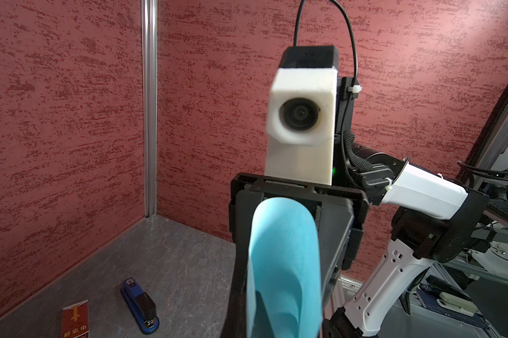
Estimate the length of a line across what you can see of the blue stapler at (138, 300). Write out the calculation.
Real size ≈ 15.0 cm
Endpoints: (127, 278), (155, 331)
Size in the image = √((155 - 127)² + (331 - 278)²) = 60 px
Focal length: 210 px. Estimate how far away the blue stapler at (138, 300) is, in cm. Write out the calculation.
Distance = focal length × real size / size in the image = 210 × 15.0 / 60 = 52.5 cm
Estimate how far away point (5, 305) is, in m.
0.496
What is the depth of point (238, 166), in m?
0.771
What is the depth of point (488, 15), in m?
0.489
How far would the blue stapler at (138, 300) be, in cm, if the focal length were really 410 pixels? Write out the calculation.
Distance = focal length × real size / size in the image = 410 × 15.0 / 60 = 102.5 cm
